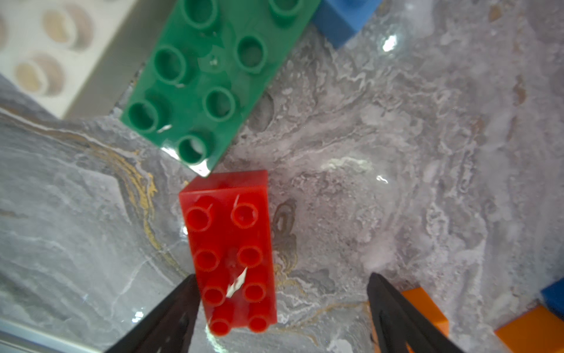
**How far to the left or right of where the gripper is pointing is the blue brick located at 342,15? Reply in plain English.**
The horizontal offset in the image from the tool tip to the blue brick located at 342,15 is 1.6 centimeters to the right.

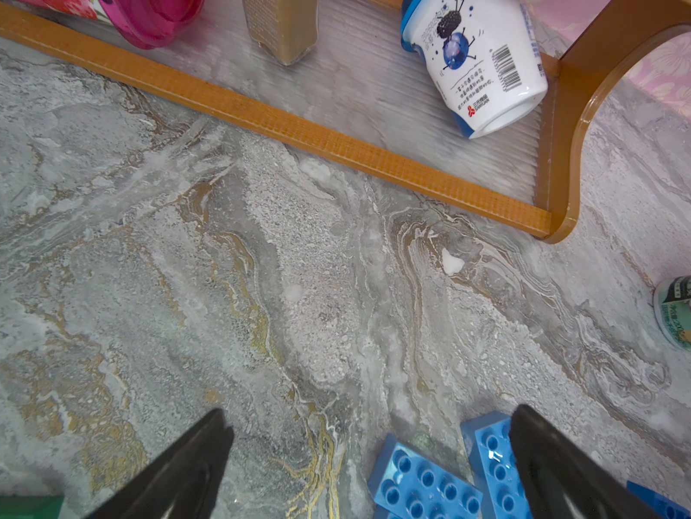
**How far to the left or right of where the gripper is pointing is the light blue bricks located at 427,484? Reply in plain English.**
The horizontal offset in the image from the tool tip to the light blue bricks located at 427,484 is 3.3 centimeters to the right.

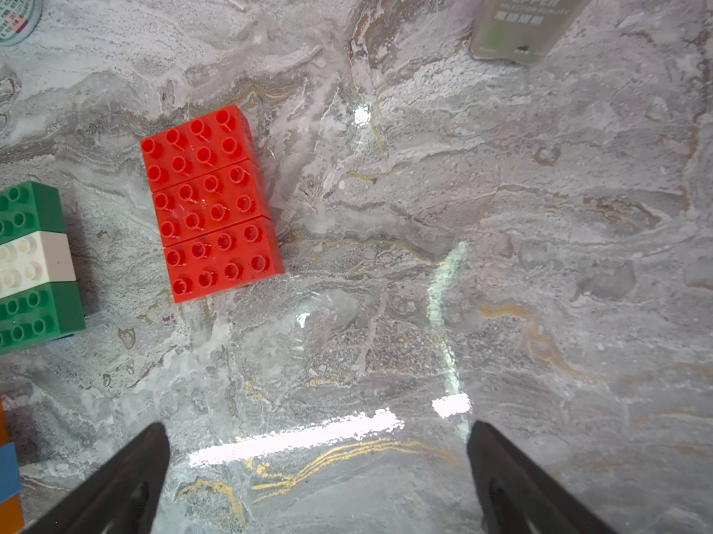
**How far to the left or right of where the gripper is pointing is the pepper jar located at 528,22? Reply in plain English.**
The horizontal offset in the image from the tool tip to the pepper jar located at 528,22 is 10.8 centimeters to the right.

